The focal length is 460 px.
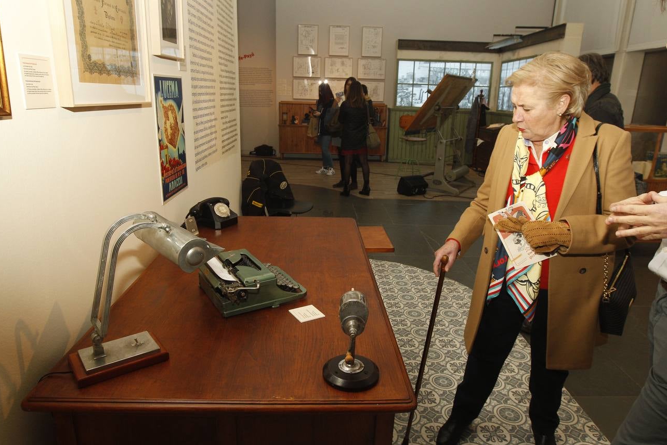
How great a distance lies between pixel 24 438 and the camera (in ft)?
3.90

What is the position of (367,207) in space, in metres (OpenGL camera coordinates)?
(0.48, 0.21, -6.48)

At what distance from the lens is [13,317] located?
111 centimetres

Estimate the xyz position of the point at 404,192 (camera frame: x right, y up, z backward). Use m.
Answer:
(1.11, 0.47, -7.29)

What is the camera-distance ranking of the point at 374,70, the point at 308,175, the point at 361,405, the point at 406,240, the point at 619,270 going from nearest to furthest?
1. the point at 361,405
2. the point at 619,270
3. the point at 406,240
4. the point at 308,175
5. the point at 374,70

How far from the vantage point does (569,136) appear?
1.60 meters

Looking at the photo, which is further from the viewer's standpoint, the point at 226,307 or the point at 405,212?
the point at 405,212

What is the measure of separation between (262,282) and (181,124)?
118 cm

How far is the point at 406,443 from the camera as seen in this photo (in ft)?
6.70

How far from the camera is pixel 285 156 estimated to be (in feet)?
36.2

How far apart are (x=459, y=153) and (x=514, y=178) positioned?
23.0ft

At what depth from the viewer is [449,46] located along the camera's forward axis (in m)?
10.3

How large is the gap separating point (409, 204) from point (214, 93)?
13.7ft

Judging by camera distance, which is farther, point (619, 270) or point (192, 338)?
point (619, 270)

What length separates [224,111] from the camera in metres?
3.38

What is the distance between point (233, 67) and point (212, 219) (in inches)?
71.8

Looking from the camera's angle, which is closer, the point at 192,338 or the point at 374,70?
the point at 192,338

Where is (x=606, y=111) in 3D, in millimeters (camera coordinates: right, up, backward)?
(1795, 731, -3050)

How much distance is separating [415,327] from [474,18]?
918 cm

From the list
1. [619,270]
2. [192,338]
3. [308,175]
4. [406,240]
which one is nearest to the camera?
[192,338]

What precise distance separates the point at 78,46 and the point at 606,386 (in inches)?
114

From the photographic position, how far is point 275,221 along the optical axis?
256cm

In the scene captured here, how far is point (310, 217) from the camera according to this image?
2.63 meters
